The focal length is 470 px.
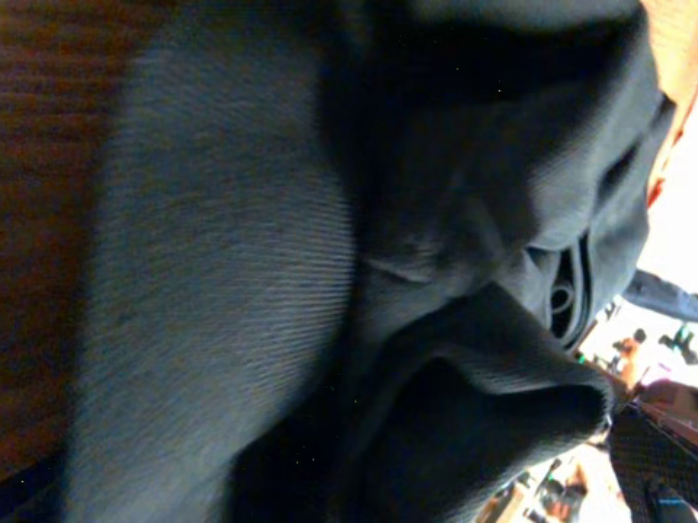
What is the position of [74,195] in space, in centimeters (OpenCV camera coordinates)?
(-4.0, -1.0, 7.3)

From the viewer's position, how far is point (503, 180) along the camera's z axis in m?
0.10

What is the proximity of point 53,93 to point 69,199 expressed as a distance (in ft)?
0.05

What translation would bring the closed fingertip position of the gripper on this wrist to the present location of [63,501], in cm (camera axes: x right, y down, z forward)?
(-4.7, 0.0, -2.6)

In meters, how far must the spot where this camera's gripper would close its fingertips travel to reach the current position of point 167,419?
0.04

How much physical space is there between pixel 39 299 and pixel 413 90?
3.18 inches

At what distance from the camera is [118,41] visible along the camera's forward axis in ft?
0.22

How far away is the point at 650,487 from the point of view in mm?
78

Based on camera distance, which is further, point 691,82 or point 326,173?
point 691,82

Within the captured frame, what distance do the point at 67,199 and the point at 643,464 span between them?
10.5 centimetres

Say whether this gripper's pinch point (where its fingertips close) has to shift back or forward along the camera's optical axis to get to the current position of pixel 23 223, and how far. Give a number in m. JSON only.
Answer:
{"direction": "back", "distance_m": 0.025}

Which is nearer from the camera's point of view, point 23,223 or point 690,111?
point 23,223

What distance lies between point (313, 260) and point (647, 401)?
47.9cm

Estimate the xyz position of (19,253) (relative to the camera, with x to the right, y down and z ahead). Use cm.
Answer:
(-4.7, -0.1, 7.1)

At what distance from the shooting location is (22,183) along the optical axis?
0.222 feet

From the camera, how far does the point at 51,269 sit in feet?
0.25

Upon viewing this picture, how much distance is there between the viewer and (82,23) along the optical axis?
0.06 m

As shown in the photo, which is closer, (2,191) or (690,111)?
(2,191)

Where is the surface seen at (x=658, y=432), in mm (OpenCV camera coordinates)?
(54, 30, 77)

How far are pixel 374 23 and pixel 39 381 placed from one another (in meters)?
0.09

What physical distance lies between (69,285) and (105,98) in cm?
3.0

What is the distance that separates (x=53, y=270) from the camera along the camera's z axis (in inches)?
2.99

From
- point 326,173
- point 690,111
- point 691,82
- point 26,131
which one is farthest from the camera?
point 690,111

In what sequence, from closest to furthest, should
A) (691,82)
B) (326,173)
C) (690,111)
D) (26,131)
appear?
(26,131) → (326,173) → (691,82) → (690,111)

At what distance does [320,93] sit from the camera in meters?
0.09

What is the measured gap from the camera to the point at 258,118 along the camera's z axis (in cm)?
7.9

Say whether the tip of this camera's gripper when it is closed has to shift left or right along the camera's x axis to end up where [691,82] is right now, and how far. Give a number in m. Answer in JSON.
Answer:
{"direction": "right", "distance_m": 0.332}
